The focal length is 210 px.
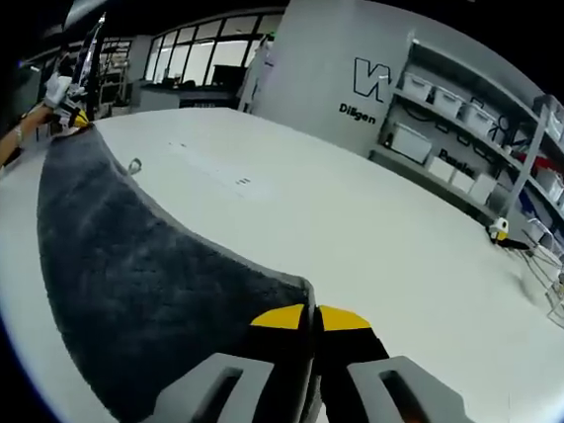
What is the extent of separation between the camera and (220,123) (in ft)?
2.237

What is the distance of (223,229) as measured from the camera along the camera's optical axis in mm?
228

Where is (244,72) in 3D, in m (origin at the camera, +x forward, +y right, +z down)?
(2.869, -0.684, -2.279)

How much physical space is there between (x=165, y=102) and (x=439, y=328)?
8.645ft

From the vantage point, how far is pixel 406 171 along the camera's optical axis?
198.7 centimetres

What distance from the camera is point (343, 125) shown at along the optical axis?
2250mm

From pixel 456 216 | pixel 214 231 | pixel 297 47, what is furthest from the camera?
pixel 297 47

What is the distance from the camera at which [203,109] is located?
2.879 ft

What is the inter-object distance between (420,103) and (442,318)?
1.814 meters

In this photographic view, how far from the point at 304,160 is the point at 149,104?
2.617 m

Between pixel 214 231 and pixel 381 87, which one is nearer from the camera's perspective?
pixel 214 231

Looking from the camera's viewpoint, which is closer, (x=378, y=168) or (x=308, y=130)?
(x=378, y=168)

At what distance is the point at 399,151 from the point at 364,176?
1.548m

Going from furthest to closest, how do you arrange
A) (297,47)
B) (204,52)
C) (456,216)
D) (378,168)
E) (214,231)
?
(204,52), (297,47), (378,168), (456,216), (214,231)

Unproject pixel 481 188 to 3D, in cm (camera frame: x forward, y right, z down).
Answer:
(129.8, 188.1, -22.5)

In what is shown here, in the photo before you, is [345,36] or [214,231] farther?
[345,36]

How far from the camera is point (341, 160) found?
61.6 centimetres

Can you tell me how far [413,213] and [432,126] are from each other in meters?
2.075

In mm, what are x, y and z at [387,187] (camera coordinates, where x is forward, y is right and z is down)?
(524, 292, -68)

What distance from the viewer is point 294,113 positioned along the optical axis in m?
2.431

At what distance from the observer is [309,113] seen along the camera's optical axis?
2.364m

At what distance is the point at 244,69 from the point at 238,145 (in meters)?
3.267

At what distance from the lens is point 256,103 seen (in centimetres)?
253.7
